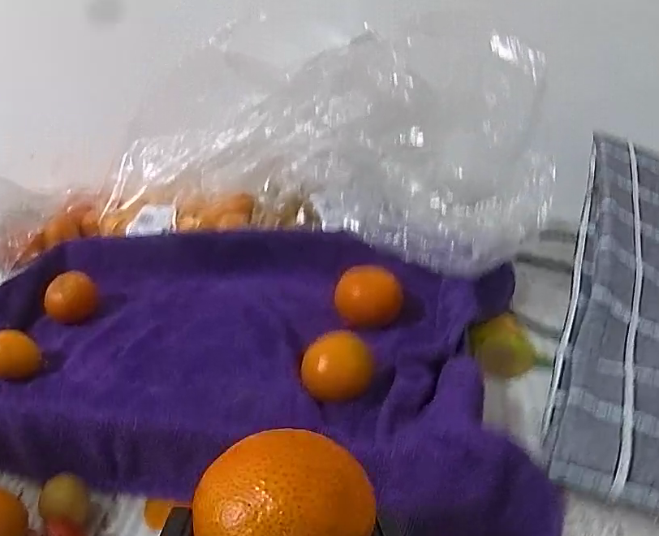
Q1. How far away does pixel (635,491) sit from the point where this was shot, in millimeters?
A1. 160 mm.

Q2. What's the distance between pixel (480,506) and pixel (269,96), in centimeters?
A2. 40.6 cm.

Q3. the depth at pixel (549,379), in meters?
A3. 0.254 m.

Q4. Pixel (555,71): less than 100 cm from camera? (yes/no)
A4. Yes.

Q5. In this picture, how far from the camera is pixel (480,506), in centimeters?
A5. 15.7 cm.

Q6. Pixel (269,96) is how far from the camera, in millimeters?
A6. 459 mm.

